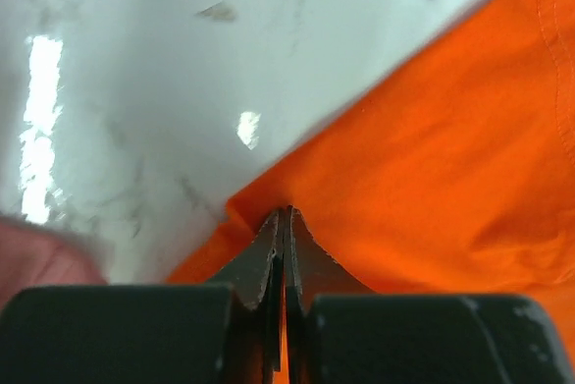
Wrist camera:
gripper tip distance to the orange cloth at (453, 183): 3.1 inches
